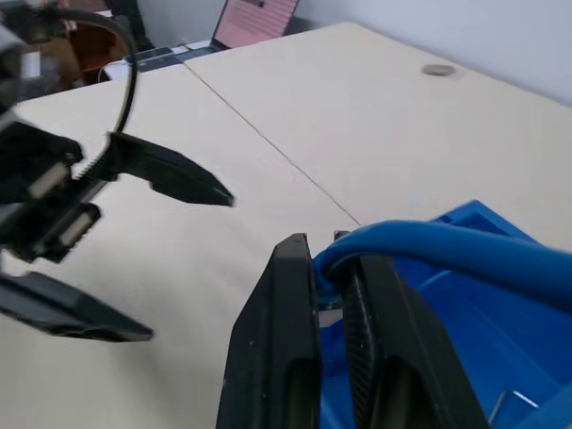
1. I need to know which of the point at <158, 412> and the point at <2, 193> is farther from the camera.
The point at <158, 412>
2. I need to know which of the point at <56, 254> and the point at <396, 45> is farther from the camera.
The point at <396, 45>
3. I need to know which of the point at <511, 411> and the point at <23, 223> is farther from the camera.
The point at <511, 411>
